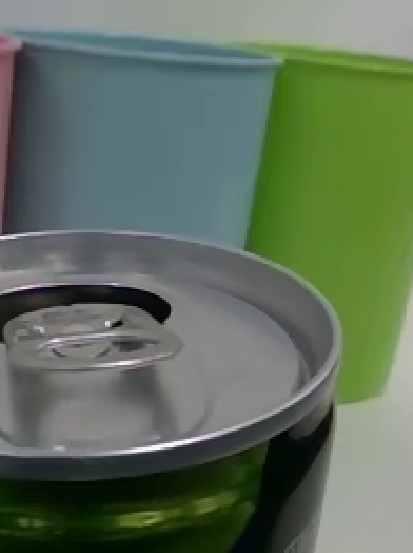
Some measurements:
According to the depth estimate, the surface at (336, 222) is 53.8cm from the camera.
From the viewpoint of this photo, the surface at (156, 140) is 42.1cm away.
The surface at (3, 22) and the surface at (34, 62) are 12.1cm apart.
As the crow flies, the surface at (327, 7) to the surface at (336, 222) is 22.6cm.
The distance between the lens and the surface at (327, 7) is 67.9cm.
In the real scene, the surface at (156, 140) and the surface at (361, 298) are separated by 20.6cm, point to point.
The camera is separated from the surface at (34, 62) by 41.5cm.
